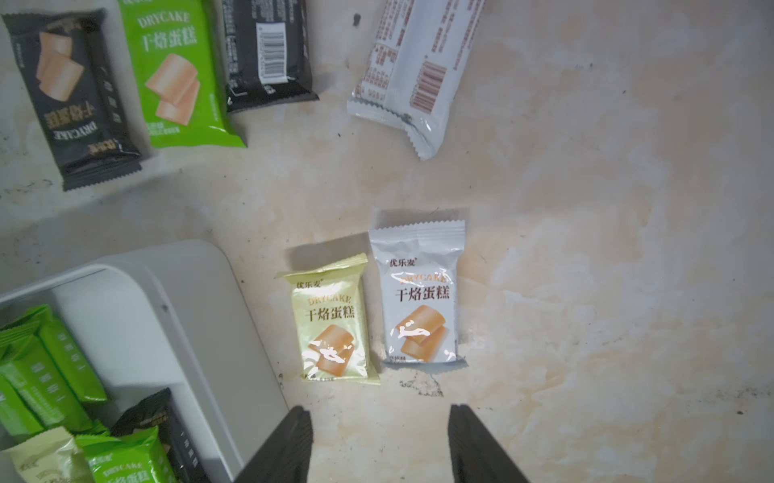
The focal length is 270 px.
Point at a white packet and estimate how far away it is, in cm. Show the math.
Position in the image: (415, 71)
Opposite edges: (370, 54), (459, 81)
Apparent span = sqrt((459 - 370)^2 + (81 - 54)^2) = 93 px
Physical span: about 4.7 cm
Distance from the camera = focal length * physical span / apparent span = 270 * 4.7 / 93 = 13.6 cm
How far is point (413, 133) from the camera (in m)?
0.146
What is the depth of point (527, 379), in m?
0.180
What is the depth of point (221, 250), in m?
0.179
